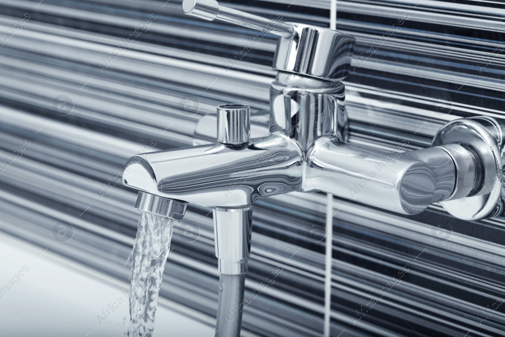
- Find the true width of the chrome pipe at [233, 238]. In inches, please. Digits only.
= 0.9
- Edge to edge, how wide is the faucet spout at [219, 172]? In inches, please. Digits only.
= 1.4
- I'd like the real length of the faucet aerator at [161, 206], please. In inches, please. Digits only.
= 1.2
- Hey, how wide's the ribbed knob top at [233, 123]? In inches, please. Digits only.
= 0.7
- how far away is the faucet aerator at [161, 206] from the camera in this shot
In inches, please. Digits only.
= 18.4
- Any idea how far the chrome pipe at [233, 238] is from the faucet spout at [219, 172]? In inches, please. Digits only.
= 2.2
- If you measured the chrome pipe at [233, 238] with a tape, what would you get along its longest side? In inches, please. Digits only.
= 1.6
